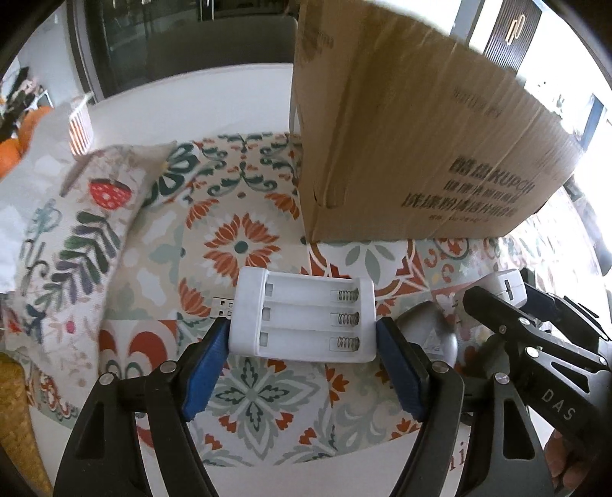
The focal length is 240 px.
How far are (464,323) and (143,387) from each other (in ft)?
0.580

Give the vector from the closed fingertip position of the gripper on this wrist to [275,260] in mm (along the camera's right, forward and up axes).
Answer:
(-19, 31, 34)

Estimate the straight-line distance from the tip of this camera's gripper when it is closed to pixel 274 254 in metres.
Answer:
0.055

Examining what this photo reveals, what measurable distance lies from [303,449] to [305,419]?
0.021 metres

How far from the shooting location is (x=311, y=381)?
0.423ft

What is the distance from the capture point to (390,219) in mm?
145

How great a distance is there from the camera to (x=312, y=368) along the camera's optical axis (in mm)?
132

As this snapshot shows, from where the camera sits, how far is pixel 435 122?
0.075 m

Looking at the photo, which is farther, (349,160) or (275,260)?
(275,260)

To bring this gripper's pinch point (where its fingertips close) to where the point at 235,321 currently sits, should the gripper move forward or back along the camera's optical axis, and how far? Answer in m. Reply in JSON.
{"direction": "back", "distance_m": 0.025}

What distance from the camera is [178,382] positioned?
6.6 centimetres

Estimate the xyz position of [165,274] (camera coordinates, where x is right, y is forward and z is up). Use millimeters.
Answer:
(-99, 148, -10)

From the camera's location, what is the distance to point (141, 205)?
0.162 m

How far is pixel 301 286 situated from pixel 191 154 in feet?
0.611

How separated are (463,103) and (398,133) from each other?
0.111 ft

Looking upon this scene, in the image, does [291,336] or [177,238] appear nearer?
[291,336]

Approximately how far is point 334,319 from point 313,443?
0.082 meters

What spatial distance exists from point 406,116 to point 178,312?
16.7 centimetres

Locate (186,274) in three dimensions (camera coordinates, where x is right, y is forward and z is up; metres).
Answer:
(-0.082, 0.150, -0.010)

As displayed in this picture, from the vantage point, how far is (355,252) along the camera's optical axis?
0.171 meters

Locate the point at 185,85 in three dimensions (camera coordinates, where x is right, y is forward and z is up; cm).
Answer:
(-21.3, 29.7, 31.5)

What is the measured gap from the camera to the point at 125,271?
144 mm

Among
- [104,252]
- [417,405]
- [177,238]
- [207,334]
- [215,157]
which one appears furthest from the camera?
[215,157]

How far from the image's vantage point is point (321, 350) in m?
0.111

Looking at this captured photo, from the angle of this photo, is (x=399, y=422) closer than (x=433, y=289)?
Yes

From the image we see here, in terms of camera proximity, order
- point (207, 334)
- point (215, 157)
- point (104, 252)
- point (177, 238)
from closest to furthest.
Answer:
point (207, 334) < point (104, 252) < point (177, 238) < point (215, 157)

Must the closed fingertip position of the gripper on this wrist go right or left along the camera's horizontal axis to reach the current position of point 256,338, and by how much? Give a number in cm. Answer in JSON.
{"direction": "left", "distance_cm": 2.2}
